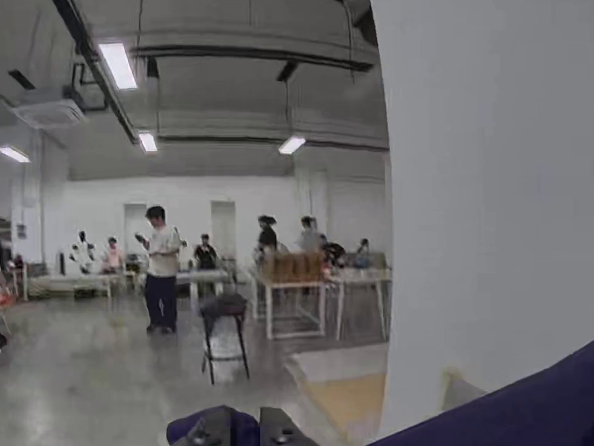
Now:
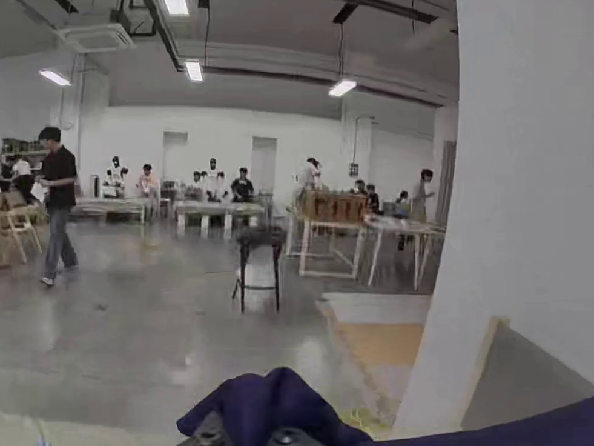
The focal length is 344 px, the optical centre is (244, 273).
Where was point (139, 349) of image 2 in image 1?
[113, 431]
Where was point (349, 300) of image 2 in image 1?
[318, 359]
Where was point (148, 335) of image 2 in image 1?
[121, 415]
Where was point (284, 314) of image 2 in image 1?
[255, 381]
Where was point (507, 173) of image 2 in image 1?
[446, 228]
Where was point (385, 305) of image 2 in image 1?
[354, 358]
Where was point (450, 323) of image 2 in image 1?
[410, 379]
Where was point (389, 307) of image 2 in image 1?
[358, 360]
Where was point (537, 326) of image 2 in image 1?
[491, 376]
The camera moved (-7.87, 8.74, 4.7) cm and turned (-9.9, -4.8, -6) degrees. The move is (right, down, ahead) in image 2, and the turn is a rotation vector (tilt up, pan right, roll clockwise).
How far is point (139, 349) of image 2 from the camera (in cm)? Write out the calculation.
Match in image 1: (113, 431)
Lens distortion: too large to triangulate
Depth ≈ 230.2 cm
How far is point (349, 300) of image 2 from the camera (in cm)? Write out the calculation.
Match in image 1: (318, 359)
Lens distortion: small
Without the rotation = (318, 359) rotated by (9.9, 4.8, 6) degrees = (340, 308)
Disparity in x = 340 − 349 = -9 px, too small to triangulate
Depth ≈ 337.7 cm
